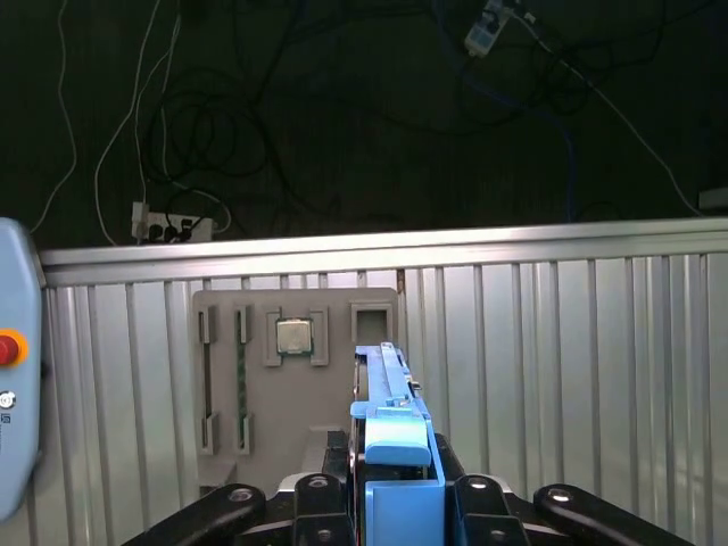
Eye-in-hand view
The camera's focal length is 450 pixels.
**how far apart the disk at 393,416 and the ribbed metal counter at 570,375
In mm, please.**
402 millimeters

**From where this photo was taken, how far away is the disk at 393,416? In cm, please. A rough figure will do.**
13 centimeters

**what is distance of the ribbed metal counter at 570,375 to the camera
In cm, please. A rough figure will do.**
47 centimeters

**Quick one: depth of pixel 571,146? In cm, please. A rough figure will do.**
130 centimeters

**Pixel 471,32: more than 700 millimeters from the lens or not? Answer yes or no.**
yes

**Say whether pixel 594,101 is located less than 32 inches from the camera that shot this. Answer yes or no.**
no

